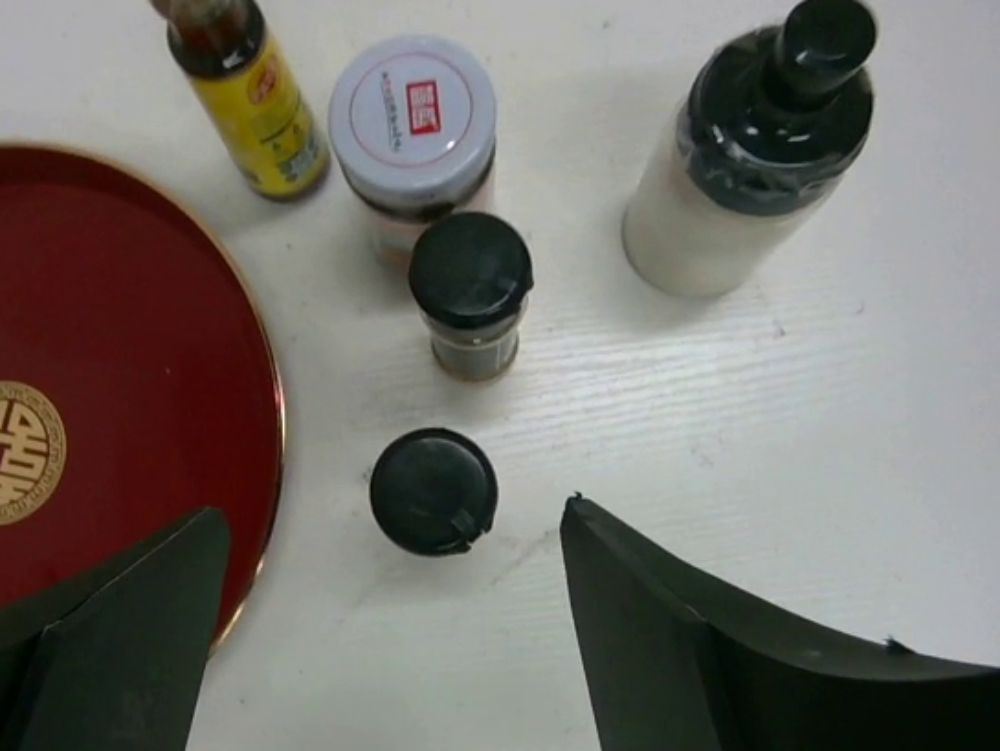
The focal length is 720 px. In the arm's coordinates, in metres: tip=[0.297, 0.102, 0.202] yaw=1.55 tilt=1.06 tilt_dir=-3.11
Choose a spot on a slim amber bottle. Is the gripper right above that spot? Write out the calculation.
Slim amber bottle: at (222, 44)
Where the gripper would land: (429, 534)
Error right in the picture ~ -0.069 m
Error up in the picture ~ 0.171 m
Picture right, in the arm's axes = (cos(yaw), sin(yaw)) = (cos(1.55), sin(1.55)) = (0.021, 1.000)
Picture up, in the arm's axes = (-sin(yaw), cos(yaw)) = (-1.000, 0.021)
Move = error right * picture right + error up * picture up = -0.069 * (0.021, 1.000) + 0.171 * (-1.000, 0.021) = (-0.172, -0.065) m
New position = tip + move = (0.297, 0.102) + (-0.172, -0.065) = (0.125, 0.037) m
Length of the move = sqrt((-0.172)**2 + (-0.065)**2) = 0.184 m
Lined up (within 0.02 m)? 0.184 >= 0.02, so no
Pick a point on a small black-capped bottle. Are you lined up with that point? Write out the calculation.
Small black-capped bottle: at (769, 131)
Where the gripper would land: (429, 534)
Error right in the picture ~ 0.111 m
Error up in the picture ~ 0.123 m
Picture right, in the arm's axes = (cos(yaw), sin(yaw)) = (cos(1.55), sin(1.55)) = (0.021, 1.000)
Picture up, in the arm's axes = (-sin(yaw), cos(yaw)) = (-1.000, 0.021)
Move = error right * picture right + error up * picture up = 0.111 * (0.021, 1.000) + 0.123 * (-1.000, 0.021) = (-0.121, 0.114) m
New position = tip + move = (0.297, 0.102) + (-0.121, 0.114) = (0.176, 0.216) m
Length of the move = sqrt((-0.121)**2 + 0.114**2) = 0.166 m
Lined up (within 0.02 m)? 0.166 >= 0.02, so no
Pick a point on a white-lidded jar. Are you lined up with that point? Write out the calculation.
White-lidded jar: at (415, 109)
Where the gripper would land: (429, 534)
Error right in the picture ~ -0.003 m
Error up in the picture ~ 0.151 m
Picture right, in the arm's axes = (cos(yaw), sin(yaw)) = (cos(1.55), sin(1.55)) = (0.021, 1.000)
Picture up, in the arm's axes = (-sin(yaw), cos(yaw)) = (-1.000, 0.021)
Move = error right * picture right + error up * picture up = -0.003 * (0.021, 1.000) + 0.151 * (-1.000, 0.021) = (-0.151, 0.000) m
New position = tip + move = (0.297, 0.102) + (-0.151, 0.000) = (0.146, 0.102) m
Length of the move = sqrt((-0.151)**2 + 0.000**2) = 0.151 m
Lined up (within 0.02 m)? 0.151 >= 0.02, so no
